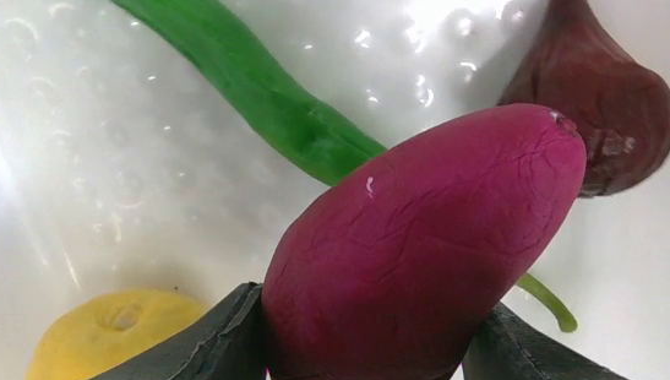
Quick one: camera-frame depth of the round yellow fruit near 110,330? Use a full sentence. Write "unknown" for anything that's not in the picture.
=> The distance between the lens and the round yellow fruit near 110,330 is 7.2 in.
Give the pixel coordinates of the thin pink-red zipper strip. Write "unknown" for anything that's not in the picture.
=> unknown
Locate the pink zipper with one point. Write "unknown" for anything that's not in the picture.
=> unknown
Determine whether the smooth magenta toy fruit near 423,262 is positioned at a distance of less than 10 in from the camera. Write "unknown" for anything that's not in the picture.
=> Yes.
